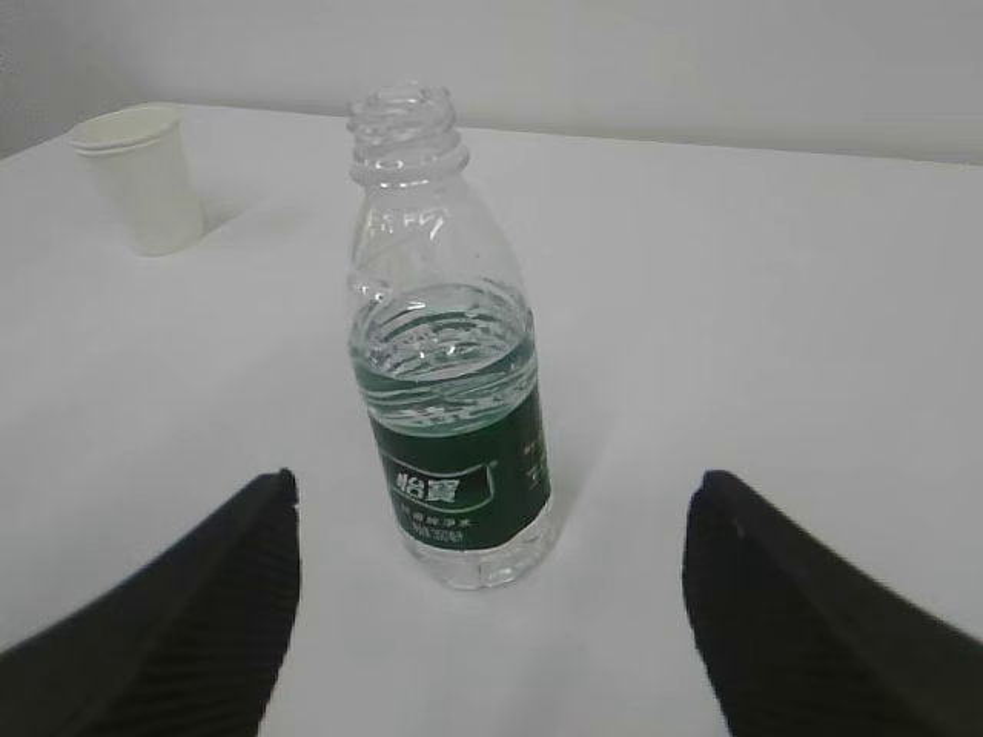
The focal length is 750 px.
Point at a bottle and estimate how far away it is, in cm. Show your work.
Pixel: (441, 346)
Endpoints: (348, 346), (532, 327)
Size in pixels = sqrt((532 - 348)^2 + (346 - 327)^2) = 185 px
Physical size ≈ 5.6 cm
Depth = focal length * physical size / size in pixels = 750 * 5.6 / 185 = 22.7 cm
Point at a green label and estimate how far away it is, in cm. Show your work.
Pixel: (469, 490)
Endpoints: (390, 492), (545, 461)
Size in pixels = sqrt((545 - 390)^2 + (492 - 461)^2) = 158 px
Physical size ≈ 5.4 cm
Depth = focal length * physical size / size in pixels = 750 * 5.4 / 158 = 25.6 cm
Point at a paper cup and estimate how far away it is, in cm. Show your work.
Pixel: (131, 149)
Endpoints: (120, 110), (156, 255)
Size in pixels = sqrt((156 - 120)^2 + (255 - 110)^2) = 149 px
Physical size ≈ 10.8 cm
Depth = focal length * physical size / size in pixels = 750 * 10.8 / 149 = 54.4 cm
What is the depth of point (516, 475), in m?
0.247
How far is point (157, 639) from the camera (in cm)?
7.3
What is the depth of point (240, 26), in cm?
73.7
